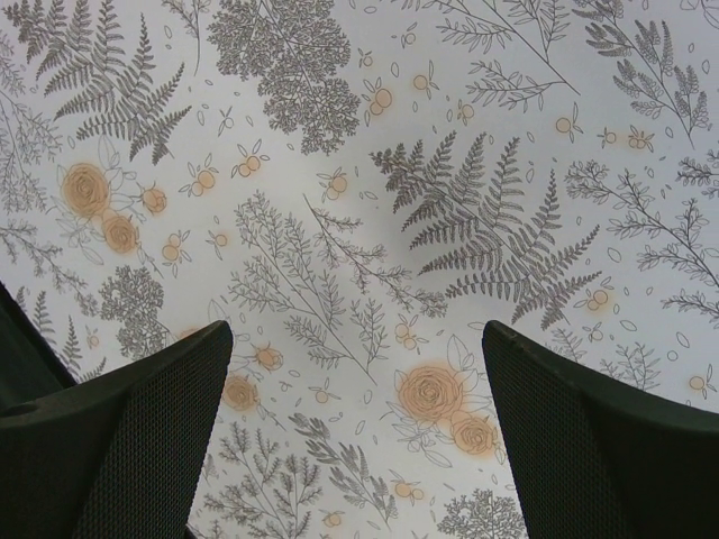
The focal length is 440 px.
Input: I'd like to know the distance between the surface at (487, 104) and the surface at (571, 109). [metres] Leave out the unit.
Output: 0.048
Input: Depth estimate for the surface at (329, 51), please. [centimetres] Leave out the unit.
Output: 27.5
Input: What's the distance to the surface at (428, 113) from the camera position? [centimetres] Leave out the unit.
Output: 27.0
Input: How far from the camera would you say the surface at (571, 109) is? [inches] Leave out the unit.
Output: 10.0
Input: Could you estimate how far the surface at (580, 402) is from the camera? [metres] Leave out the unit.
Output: 0.084
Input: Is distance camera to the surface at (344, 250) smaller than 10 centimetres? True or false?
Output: false
